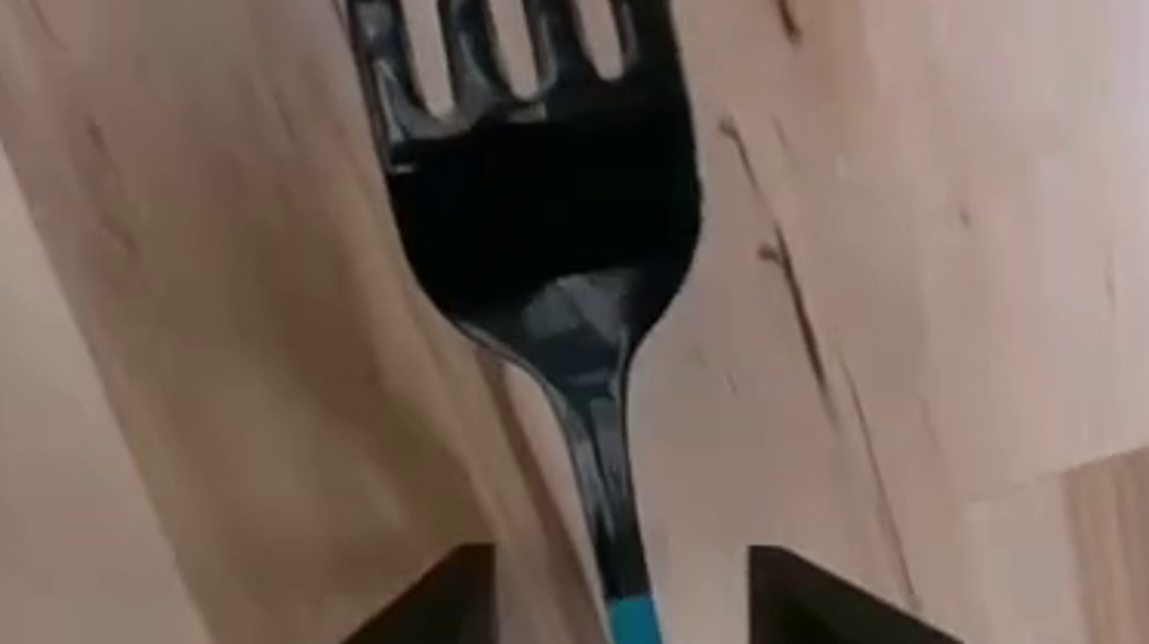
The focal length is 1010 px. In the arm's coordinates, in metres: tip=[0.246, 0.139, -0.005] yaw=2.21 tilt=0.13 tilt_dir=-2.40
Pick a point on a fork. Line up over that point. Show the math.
Fork: pixel (543, 180)
Going straight down, the gripper lands at: (634, 583)
Gap right in the picture: about -0.011 m
Gap up in the picture: about 0.043 m
Picture right, in the arm's axes = (cos(yaw), sin(yaw)) = (cos(2.21), sin(2.21)) = (-0.597, 0.803)
Picture up, in the arm's axes = (-sin(yaw), cos(yaw)) = (-0.803, -0.597)
Move = gap right * picture right + gap up * picture up = -0.011 * (-0.597, 0.803) + 0.043 * (-0.803, -0.597) = (-0.028, -0.035) m
Target = tip + move = (0.246, 0.139) + (-0.028, -0.035) = (0.218, 0.104) m
Distance to move = sqrt((-0.028)^2 + (-0.035)^2) = 0.045 m
Lined up before the move (within 0.02 m)? 0.045 >= 0.02, so no
